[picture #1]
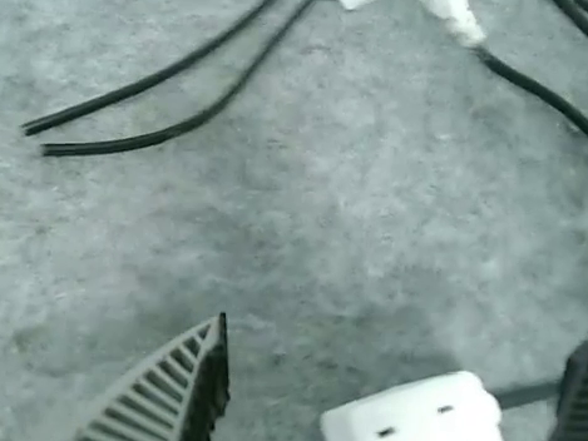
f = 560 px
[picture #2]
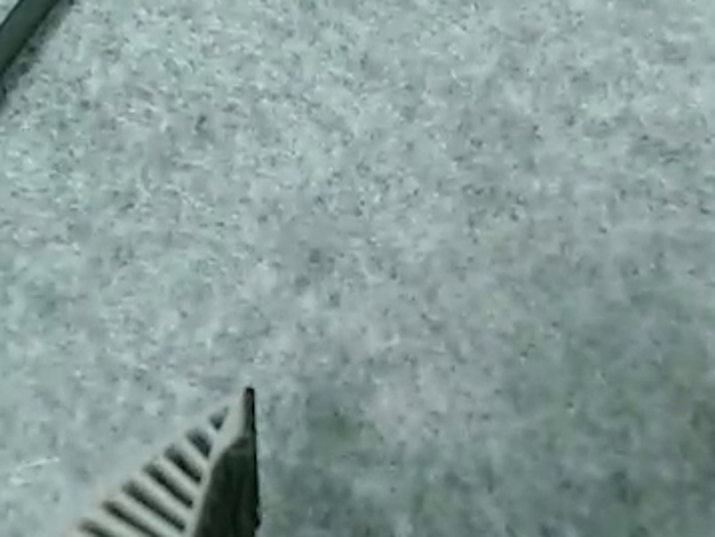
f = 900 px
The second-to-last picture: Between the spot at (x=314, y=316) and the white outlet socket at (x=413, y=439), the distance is 0.048 m.
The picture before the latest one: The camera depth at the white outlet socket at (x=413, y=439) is 0.157 m.
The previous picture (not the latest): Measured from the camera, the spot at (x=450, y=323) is 0.200 m away.
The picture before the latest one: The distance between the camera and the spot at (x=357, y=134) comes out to 0.216 m.
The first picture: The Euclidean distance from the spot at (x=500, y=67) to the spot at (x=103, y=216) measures 0.178 m.
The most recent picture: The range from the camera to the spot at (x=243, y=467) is 0.111 m.
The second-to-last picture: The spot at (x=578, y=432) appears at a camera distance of 0.087 m.
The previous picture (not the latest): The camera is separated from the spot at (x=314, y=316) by 0.185 m.
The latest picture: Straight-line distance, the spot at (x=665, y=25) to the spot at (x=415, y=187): 0.069 m.
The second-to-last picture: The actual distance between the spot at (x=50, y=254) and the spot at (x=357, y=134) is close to 0.116 m.
